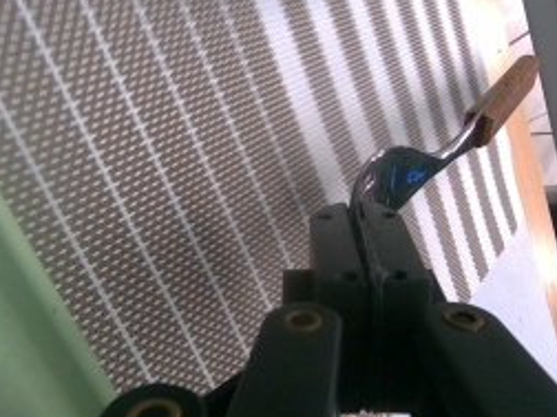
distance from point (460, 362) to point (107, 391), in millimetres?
72 mm or so.
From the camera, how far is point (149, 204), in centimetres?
Looks like 11.1 cm.
